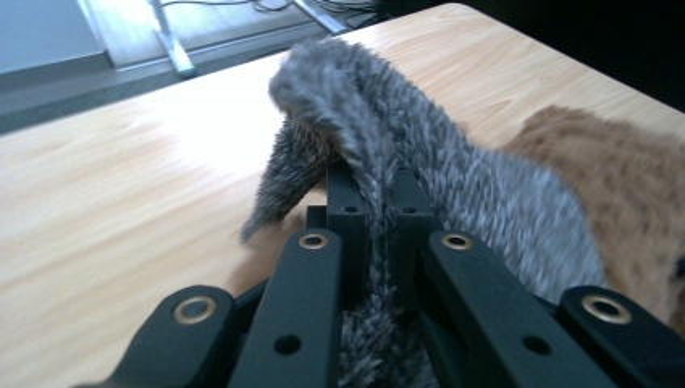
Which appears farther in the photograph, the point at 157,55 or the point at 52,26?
the point at 157,55

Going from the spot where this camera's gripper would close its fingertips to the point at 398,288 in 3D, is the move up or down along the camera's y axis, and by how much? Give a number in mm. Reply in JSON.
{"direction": "down", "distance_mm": 29}

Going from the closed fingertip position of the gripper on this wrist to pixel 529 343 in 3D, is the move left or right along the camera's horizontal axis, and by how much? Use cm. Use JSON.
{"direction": "right", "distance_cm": 2.4}

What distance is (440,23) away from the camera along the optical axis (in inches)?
19.67

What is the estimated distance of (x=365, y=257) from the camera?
90 millimetres

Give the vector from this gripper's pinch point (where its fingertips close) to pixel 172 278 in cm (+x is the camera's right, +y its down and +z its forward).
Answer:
(-12.0, 6.2, 12.8)

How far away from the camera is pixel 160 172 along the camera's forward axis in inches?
11.68

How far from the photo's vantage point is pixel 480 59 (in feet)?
1.452

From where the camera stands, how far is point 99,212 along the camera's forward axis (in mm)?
267

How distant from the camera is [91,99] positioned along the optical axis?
1298 mm

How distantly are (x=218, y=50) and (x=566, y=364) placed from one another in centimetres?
177.4

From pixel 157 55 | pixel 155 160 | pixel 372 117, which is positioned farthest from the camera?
pixel 157 55

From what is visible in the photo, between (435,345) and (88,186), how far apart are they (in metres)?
0.311

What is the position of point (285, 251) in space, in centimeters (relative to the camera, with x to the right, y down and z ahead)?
(-1.2, 1.2, 7.4)

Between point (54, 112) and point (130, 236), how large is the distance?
1361mm

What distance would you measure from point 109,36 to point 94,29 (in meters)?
0.191

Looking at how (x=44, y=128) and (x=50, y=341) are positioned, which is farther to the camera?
(x=44, y=128)

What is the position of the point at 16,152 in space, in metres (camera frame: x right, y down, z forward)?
(-0.283, -0.036, 0.302)

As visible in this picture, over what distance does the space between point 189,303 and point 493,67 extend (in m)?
0.463

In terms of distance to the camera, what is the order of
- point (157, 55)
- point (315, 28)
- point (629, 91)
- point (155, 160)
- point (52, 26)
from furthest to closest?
point (315, 28), point (157, 55), point (52, 26), point (629, 91), point (155, 160)

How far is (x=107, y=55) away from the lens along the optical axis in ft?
4.858

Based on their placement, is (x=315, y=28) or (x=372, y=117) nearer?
(x=372, y=117)

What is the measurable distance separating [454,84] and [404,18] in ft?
0.552

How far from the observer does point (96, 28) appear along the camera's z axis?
1.428m

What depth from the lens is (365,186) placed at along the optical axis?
0.097 metres

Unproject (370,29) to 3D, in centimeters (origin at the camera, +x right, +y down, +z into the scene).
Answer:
(3.9, -22.6, 48.0)

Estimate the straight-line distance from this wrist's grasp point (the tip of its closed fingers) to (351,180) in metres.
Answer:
0.005
